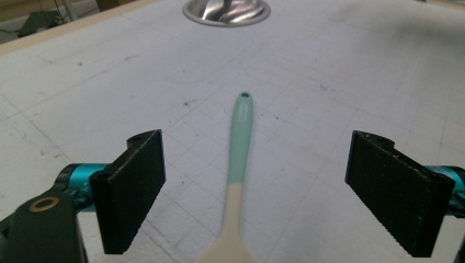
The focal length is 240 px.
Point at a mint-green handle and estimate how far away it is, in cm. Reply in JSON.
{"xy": [242, 116], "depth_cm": 21.5}
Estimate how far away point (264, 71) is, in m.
0.278
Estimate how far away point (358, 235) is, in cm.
15.0
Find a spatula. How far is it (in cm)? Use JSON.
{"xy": [228, 251], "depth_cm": 14.2}
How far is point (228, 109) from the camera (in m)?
0.231
